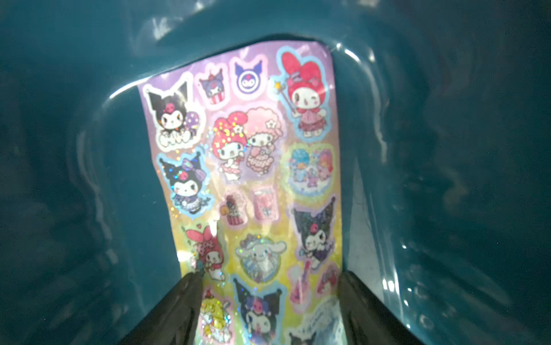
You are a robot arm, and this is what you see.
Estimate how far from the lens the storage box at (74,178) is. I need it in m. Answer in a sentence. In this image, the depth of the storage box at (74,178) is roughly 0.081 metres.
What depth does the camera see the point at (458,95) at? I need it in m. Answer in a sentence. The point at (458,95) sits 0.058 metres from the camera.
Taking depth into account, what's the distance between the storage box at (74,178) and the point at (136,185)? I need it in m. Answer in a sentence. Taking depth into account, the storage box at (74,178) and the point at (136,185) are 0.022 metres apart.
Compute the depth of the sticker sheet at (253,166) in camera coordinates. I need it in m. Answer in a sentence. The z-distance from the camera to the sticker sheet at (253,166) is 0.078 metres.
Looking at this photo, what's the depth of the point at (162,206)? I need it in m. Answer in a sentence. The camera depth at the point at (162,206) is 0.091 metres.
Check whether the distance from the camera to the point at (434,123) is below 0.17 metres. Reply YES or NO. YES
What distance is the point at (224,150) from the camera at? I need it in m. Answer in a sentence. The distance between the camera and the point at (224,150) comes out to 0.078 metres.
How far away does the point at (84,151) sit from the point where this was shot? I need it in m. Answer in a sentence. The distance from the camera to the point at (84,151) is 0.084 metres.
